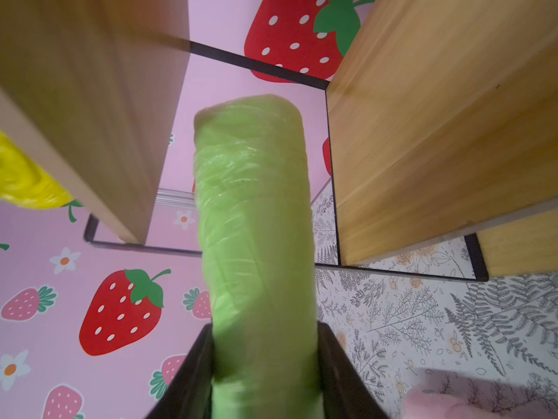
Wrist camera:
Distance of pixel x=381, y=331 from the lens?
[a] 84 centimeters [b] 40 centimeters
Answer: b
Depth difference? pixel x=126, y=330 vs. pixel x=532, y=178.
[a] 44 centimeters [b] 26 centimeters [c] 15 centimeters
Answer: a
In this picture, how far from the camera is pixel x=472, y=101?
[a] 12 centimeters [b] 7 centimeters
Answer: a
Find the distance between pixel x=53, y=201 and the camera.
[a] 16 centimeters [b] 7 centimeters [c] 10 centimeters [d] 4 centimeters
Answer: c
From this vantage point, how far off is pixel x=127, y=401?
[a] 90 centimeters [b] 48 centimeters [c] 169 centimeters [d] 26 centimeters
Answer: b
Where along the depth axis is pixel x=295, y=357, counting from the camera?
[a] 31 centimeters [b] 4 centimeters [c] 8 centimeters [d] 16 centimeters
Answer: c
